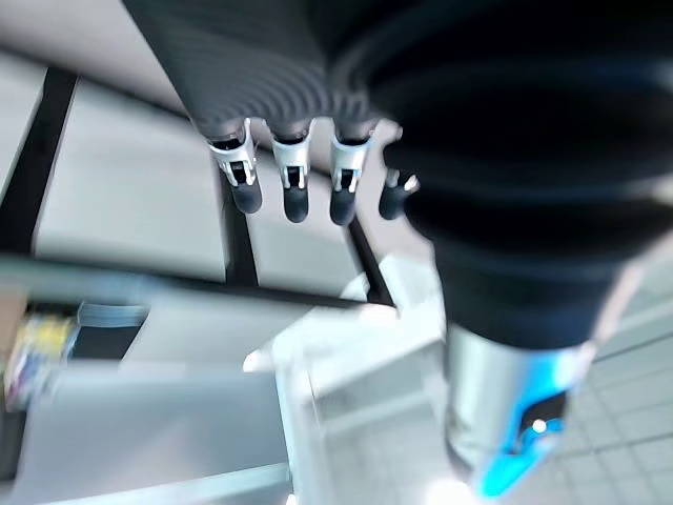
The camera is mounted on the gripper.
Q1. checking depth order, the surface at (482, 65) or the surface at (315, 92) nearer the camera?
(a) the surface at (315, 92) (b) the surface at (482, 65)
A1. (b)

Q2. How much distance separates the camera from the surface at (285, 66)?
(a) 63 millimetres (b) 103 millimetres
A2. (a)

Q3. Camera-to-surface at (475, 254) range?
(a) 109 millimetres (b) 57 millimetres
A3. (b)

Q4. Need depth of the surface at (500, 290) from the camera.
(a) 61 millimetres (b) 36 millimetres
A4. (a)

